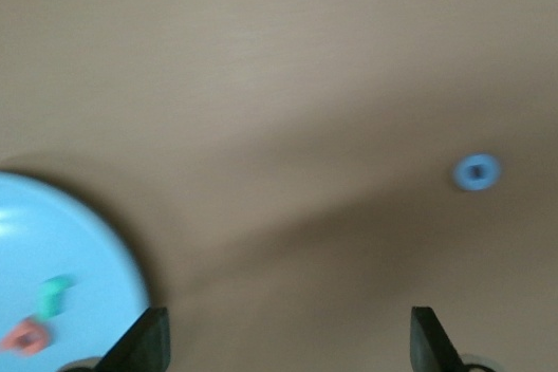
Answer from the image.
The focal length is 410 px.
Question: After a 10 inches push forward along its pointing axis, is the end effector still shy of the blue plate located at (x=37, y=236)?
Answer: No.

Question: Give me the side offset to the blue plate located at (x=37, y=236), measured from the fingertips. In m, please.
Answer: Left 0.183 metres.

